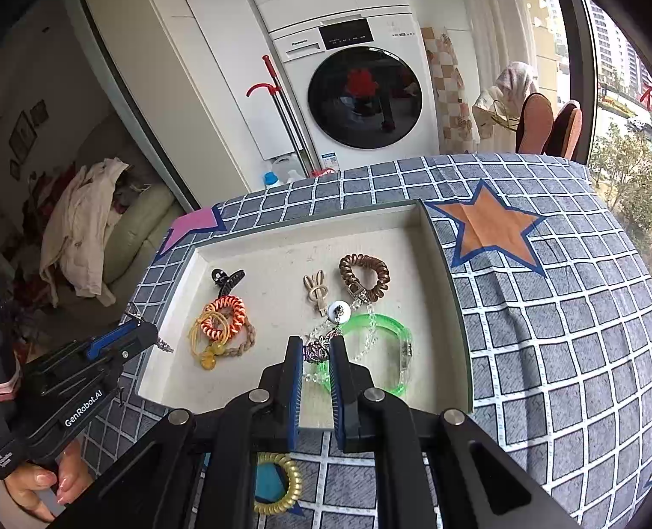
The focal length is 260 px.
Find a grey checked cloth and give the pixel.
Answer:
[556, 329]

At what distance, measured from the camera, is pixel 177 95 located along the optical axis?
68.2cm

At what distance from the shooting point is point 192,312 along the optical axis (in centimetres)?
28.5

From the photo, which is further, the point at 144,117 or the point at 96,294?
the point at 96,294

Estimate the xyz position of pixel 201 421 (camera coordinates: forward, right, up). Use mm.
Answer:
(64, -38, -48)

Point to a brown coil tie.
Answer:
(363,273)

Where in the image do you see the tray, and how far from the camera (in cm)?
(286, 239), 30.5 cm

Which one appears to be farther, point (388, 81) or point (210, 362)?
point (388, 81)

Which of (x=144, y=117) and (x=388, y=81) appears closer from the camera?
(x=144, y=117)

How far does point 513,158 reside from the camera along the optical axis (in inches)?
12.27

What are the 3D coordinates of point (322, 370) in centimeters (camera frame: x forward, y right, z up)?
(18.5, -0.2, -7.9)

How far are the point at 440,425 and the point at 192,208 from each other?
1229 mm

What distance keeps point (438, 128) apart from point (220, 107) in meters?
0.98

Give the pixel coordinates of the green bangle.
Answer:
(388,350)

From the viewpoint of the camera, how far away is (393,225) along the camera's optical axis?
0.28 m

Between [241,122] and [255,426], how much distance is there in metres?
1.26

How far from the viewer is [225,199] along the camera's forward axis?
105.1 centimetres

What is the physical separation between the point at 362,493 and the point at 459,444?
132mm

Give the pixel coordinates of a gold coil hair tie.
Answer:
(282, 487)

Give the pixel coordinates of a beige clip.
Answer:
(317, 290)

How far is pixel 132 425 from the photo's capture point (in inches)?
7.75

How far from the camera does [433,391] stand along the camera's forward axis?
0.537ft

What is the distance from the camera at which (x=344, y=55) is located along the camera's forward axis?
813 mm
